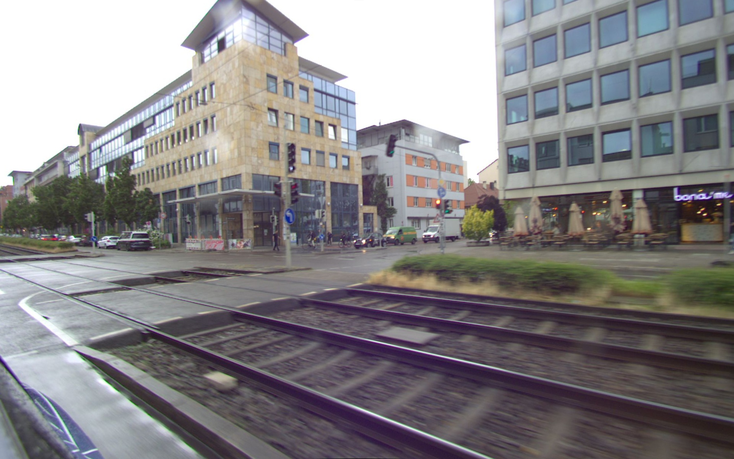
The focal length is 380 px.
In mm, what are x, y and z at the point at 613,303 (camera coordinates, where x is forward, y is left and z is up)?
(6745, -4465, -1289)

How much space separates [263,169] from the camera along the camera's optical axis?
37335 millimetres

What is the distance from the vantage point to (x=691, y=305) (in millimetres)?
6238

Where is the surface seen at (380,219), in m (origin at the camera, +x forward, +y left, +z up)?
(59.03, -2.99, 1.27)

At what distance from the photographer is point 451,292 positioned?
8.57m

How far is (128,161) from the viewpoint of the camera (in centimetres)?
4735

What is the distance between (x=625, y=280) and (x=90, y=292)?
12697 mm

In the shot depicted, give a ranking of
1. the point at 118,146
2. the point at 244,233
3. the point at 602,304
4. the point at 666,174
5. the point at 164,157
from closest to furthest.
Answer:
1. the point at 602,304
2. the point at 666,174
3. the point at 244,233
4. the point at 164,157
5. the point at 118,146

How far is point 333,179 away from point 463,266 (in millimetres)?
36704

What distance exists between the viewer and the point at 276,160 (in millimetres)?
39301

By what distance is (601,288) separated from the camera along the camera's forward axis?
724 centimetres

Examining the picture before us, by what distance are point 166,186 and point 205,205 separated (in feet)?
31.6

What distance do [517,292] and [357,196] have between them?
40.3 metres

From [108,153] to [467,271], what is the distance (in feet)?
234

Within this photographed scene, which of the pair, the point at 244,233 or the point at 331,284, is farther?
the point at 244,233

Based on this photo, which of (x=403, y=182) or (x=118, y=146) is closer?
(x=403, y=182)

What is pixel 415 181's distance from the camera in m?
59.4

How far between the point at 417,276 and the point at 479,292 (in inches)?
72.5

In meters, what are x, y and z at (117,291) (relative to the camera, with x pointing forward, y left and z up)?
(10.56, 6.74, -1.71)

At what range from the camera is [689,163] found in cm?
2008

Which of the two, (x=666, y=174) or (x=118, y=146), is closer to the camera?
(x=666, y=174)

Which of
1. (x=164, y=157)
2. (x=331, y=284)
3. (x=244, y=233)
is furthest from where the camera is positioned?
(x=164, y=157)

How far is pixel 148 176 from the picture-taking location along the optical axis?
52079mm
